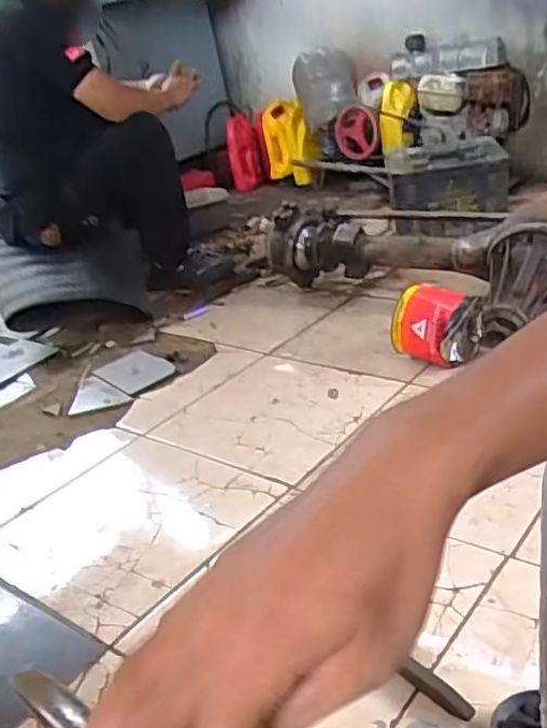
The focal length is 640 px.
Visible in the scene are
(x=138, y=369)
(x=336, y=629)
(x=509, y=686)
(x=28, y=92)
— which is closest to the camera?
(x=336, y=629)

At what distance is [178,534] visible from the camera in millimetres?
1051

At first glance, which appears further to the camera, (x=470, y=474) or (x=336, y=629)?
(x=470, y=474)

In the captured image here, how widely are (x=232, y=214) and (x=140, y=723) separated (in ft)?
8.322

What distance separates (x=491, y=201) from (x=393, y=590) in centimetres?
216.1

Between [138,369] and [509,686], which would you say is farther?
[138,369]

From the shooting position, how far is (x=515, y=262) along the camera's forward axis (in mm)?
1451

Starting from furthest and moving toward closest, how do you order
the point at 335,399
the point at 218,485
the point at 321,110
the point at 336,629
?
the point at 321,110
the point at 335,399
the point at 218,485
the point at 336,629

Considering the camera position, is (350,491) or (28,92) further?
(28,92)

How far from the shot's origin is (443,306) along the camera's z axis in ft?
4.545

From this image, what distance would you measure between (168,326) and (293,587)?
1.714 metres

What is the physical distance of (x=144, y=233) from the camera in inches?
82.35

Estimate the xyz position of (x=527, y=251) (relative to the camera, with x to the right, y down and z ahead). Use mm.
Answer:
(559, -234, 1419)

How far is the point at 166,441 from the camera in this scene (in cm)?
135.5

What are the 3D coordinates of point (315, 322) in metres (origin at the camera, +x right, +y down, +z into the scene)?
(0.120, -0.093, 1.781)

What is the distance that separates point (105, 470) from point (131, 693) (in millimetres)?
1115

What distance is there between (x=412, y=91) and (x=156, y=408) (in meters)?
1.704

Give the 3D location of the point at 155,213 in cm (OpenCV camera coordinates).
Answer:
(-33.1, -41.0, 209.1)

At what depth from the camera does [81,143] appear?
1.916 m

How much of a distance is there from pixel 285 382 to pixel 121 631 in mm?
724

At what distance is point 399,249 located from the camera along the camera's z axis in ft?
5.611

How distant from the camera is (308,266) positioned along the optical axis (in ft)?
6.366

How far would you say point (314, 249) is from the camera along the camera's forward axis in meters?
1.867
